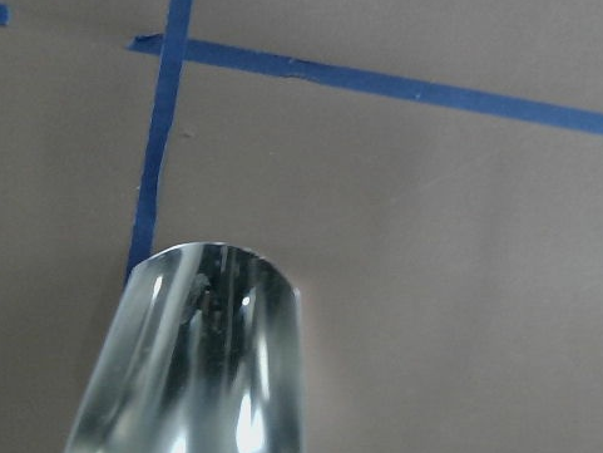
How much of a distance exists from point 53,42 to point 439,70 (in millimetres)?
175

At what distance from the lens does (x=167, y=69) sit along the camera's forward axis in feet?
0.856

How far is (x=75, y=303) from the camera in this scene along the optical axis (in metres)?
0.263

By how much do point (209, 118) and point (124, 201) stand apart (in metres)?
0.054

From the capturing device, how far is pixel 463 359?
0.923ft

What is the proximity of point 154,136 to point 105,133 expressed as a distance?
0.071 ft

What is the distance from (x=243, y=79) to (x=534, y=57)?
138 mm

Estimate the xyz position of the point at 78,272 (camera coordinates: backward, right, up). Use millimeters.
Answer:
(-262, -101, -21)

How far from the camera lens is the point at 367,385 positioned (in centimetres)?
27.8

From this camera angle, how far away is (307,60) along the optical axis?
266 millimetres

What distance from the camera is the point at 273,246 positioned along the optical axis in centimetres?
27.0

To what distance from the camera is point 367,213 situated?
0.895 ft

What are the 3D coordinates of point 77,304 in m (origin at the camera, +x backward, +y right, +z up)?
(-0.263, -0.102, -0.035)

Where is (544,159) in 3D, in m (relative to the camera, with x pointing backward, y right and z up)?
(-0.279, 0.117, 0.032)

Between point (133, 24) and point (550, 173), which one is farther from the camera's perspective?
point (550, 173)

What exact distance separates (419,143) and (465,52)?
48 mm

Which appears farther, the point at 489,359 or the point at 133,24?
the point at 489,359

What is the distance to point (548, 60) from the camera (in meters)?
0.276

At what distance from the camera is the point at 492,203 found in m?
0.278

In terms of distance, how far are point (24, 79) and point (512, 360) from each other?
0.262 meters
